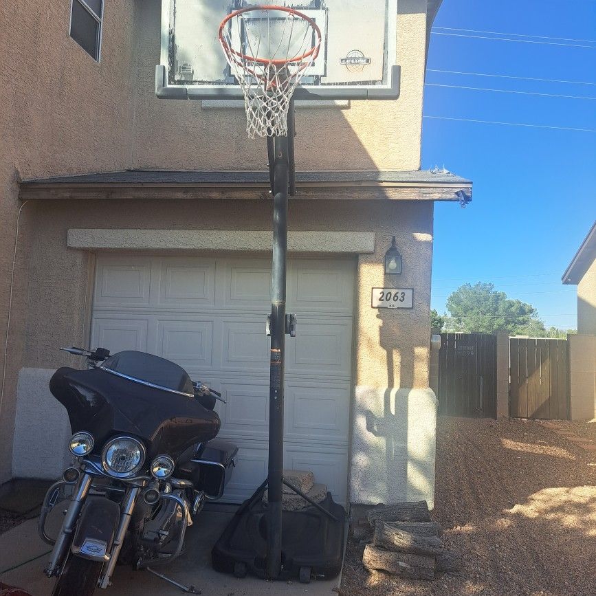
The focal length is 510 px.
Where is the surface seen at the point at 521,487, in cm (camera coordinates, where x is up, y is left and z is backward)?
(-216, -256, -589)

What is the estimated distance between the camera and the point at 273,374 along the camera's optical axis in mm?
3736

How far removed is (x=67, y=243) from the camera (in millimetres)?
5301

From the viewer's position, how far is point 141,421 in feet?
9.66

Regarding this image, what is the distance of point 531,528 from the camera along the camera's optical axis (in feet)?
15.3

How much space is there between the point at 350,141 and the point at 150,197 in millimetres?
2713

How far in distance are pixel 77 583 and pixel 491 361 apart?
9.86 meters

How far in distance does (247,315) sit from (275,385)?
5.52 feet

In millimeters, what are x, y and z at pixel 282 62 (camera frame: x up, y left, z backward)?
(1774, 119, -3871)

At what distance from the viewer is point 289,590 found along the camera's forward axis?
3531 millimetres

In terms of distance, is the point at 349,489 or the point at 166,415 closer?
the point at 166,415

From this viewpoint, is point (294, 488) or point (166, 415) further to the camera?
point (294, 488)

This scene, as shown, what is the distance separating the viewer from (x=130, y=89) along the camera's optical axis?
6828 mm

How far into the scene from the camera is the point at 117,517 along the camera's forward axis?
8.89ft

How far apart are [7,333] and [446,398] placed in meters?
8.59

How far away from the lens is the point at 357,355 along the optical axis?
4.95 m

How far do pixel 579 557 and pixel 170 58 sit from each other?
521 cm

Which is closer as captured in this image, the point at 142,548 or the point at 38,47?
the point at 142,548

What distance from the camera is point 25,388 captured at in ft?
17.1

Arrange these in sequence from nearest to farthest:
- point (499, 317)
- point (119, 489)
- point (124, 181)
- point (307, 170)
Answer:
1. point (119, 489)
2. point (124, 181)
3. point (307, 170)
4. point (499, 317)

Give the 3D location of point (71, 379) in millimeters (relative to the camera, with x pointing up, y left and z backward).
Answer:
(-488, 1364, -3094)

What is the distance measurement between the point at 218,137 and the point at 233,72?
2617 millimetres

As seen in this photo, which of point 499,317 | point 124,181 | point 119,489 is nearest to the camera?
point 119,489
